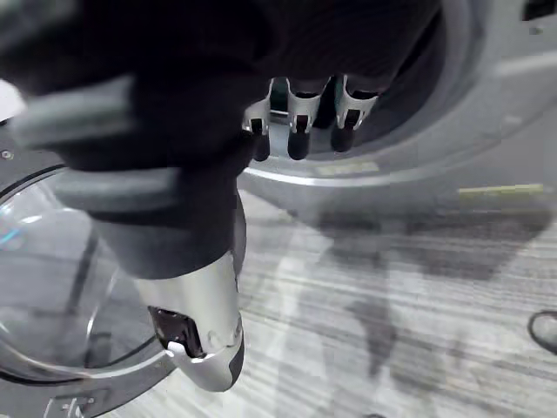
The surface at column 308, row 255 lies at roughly 0.69 meters from the camera.
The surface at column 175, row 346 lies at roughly 0.08 meters from the camera.
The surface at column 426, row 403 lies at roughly 0.47 meters from the camera.
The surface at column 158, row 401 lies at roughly 0.89 meters from the camera.
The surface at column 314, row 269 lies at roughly 0.67 meters from the camera.
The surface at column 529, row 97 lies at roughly 0.19 meters from the camera.
